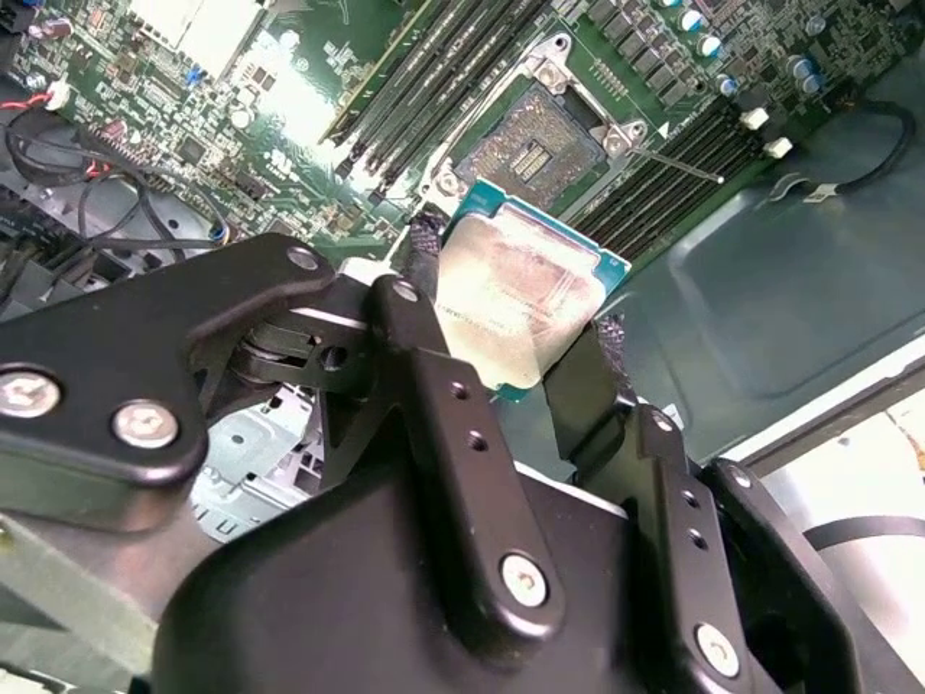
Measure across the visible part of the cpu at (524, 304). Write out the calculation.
Physical size ≈ 4.2 cm
Endpoints: (439, 253), (577, 336)
Size in the image = √((577 − 439)² + (336 − 253)²) = 161 px
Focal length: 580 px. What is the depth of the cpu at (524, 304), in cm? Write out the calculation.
Distance = focal length × physical size ÷ size in the image = 580 × 4.2 ÷ 161 = 15.1 cm
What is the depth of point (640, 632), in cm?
7.2
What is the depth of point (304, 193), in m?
0.304
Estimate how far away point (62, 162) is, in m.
0.292
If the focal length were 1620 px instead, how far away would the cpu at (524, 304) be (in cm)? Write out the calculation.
Distance = focal length × physical size ÷ size in the image = 1620 × 4.2 ÷ 161 = 42.3 cm
